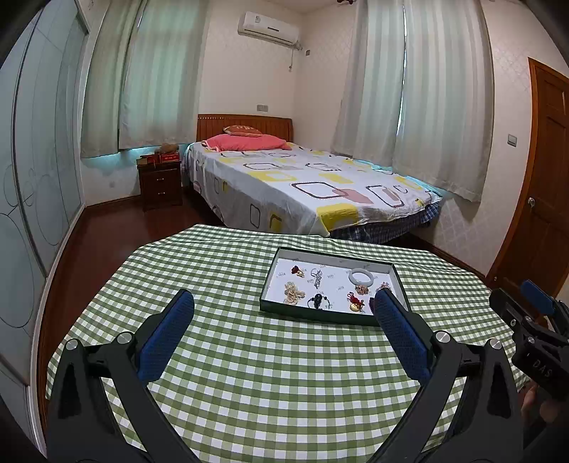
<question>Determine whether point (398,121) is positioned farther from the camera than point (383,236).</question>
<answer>Yep</answer>
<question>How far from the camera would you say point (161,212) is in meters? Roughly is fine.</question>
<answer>1.9 meters</answer>
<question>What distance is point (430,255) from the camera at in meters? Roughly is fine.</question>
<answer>0.7 meters</answer>
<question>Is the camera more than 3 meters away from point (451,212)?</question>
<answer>Nope</answer>
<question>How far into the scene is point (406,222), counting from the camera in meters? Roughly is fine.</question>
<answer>1.2 meters</answer>
